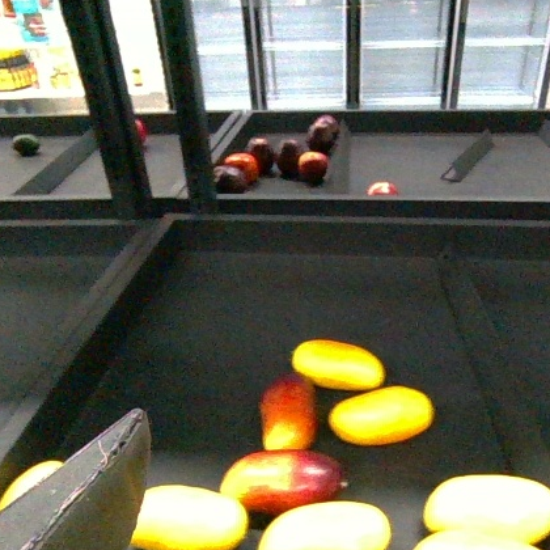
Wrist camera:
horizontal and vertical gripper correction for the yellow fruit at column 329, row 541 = left 0.0 inches / down 12.2 inches
